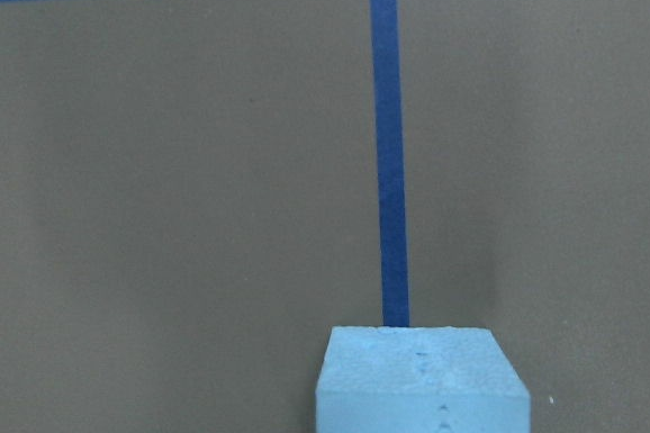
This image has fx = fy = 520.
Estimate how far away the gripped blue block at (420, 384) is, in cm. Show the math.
Actual size: about 5.7 cm
Endpoints: (317, 384), (522, 384)
Size in pixels = 522 - 317 = 205 px
Depth = focal length * actual size / size in pixels = 520 * 5.7 / 205 = 14.5 cm
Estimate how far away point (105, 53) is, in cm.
20.0
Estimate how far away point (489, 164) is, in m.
0.194
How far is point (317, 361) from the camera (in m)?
0.198
